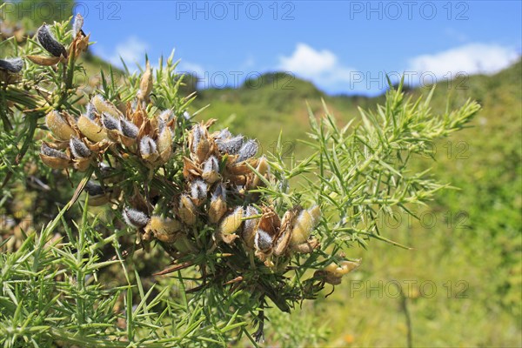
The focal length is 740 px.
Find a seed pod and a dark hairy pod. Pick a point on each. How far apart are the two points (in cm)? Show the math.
Seed pod: at (286, 230), depth: about 25.6 cm
Dark hairy pod: at (50, 42), depth: about 27.9 cm
Difference in the image plane: about 11.1 cm
Depth difference = 27.9 - 25.6 = 2.3 cm
Distance = sqrt(difference in the image plane^2 + depth difference^2) = sqrt(11.1^2 + 2.3^2) = 11.3 cm
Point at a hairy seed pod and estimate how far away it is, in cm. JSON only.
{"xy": [250, 225], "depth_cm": 26.0}
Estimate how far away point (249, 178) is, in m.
0.277
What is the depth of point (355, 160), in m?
0.307
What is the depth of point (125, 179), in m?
0.276
